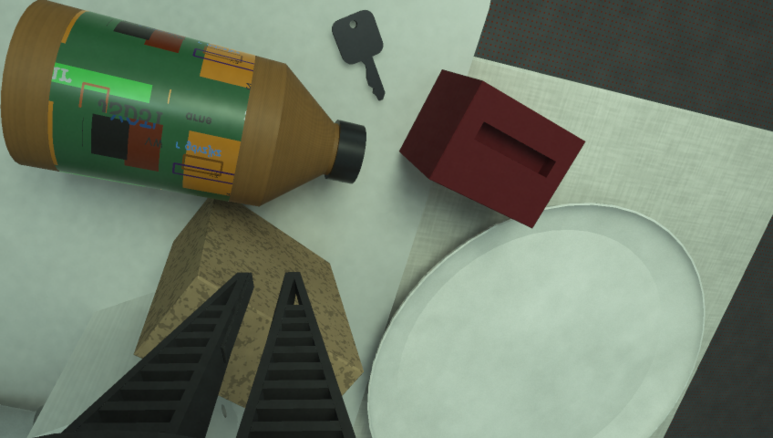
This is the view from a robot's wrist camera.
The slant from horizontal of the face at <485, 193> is 0 degrees.
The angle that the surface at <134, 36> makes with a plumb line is 27 degrees.
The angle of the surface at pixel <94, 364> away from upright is 0 degrees.
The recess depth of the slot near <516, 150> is 0.8 cm.
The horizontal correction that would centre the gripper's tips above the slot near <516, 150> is 12.3 cm.
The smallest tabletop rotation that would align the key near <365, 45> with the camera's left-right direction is 70 degrees.
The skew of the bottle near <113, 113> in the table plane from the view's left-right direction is 16 degrees.
